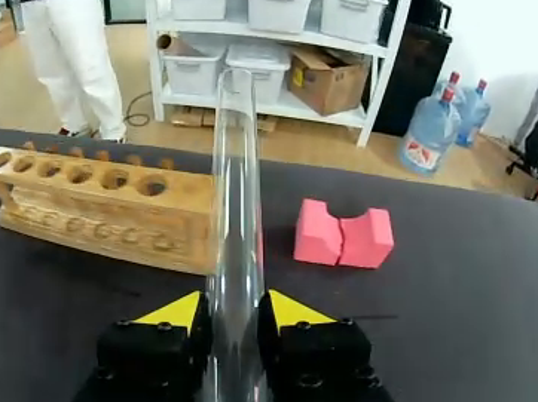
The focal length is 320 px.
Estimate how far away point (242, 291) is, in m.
0.108
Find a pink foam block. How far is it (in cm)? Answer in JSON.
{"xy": [317, 229], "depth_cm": 25.4}
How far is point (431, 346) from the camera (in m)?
0.212
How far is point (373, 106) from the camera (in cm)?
149.2
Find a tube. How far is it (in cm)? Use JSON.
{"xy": [235, 383], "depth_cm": 9.3}
